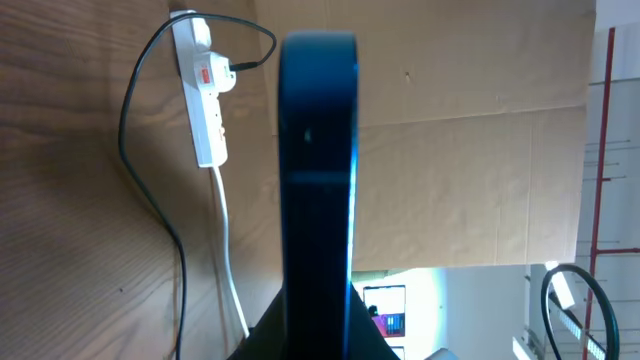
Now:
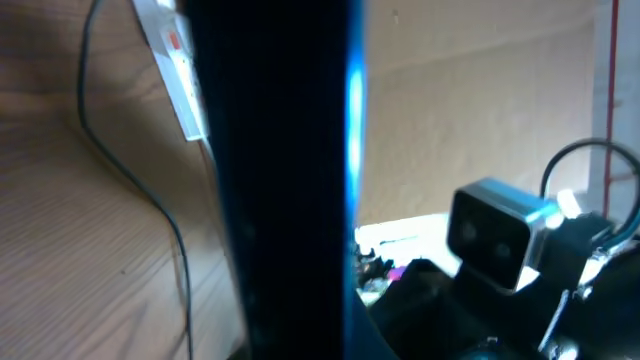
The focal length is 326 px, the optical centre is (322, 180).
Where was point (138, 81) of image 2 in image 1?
[166, 107]
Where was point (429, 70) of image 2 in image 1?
[433, 128]
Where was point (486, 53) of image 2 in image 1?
[487, 119]
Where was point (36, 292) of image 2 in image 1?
[43, 299]
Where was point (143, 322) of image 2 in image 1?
[131, 343]
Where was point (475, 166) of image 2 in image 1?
[469, 224]
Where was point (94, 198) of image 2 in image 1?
[109, 213]
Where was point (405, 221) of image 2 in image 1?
[395, 270]
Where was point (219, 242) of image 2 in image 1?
[213, 270]
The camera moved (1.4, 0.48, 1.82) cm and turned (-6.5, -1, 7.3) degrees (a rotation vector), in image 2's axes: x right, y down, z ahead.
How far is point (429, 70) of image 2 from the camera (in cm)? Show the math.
Match in image 1: (433, 128)
Lens distortion: small
Corrected for the turn = (433, 128) rotated by (6.5, 1, -7.3) degrees = (432, 74)
Parallax in y = 74 - 70 = 4 px, too small to triangulate
Depth by eye ≈ 78.8 cm
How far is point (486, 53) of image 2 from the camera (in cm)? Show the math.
Match in image 1: (487, 119)
Lens distortion: small
Corrected for the turn = (487, 119) rotated by (6.5, 1, -7.3) degrees = (488, 57)
Parallax in y = 57 - 53 = 4 px, too small to triangulate
Depth by eye ≈ 76.1 cm
